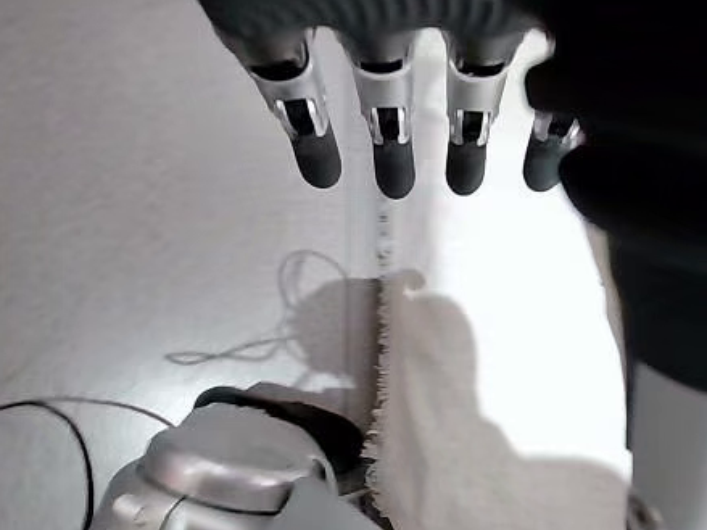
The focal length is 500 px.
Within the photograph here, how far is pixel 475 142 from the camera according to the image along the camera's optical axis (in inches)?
6.95

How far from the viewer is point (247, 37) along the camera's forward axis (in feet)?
0.30

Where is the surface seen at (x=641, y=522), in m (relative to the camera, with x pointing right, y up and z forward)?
(0.048, -0.042, 0.076)

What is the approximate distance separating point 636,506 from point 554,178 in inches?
4.77

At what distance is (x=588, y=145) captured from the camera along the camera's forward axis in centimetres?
6.3

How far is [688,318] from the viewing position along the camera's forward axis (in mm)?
56

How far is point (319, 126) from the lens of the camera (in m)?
0.16

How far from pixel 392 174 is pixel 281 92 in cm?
6.3

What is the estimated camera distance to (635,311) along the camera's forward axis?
2.47 inches

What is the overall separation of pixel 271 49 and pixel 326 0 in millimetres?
35

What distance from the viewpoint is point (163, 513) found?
0.528 feet

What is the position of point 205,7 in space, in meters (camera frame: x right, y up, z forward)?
(-0.021, 0.038, 0.082)

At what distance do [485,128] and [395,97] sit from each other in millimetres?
33

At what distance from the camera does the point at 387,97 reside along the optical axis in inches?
6.06

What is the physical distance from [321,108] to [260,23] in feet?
0.23

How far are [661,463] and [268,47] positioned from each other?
100 millimetres

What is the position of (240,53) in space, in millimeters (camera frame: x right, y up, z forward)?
(-23, 43, 112)

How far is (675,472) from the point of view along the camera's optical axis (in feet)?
0.22
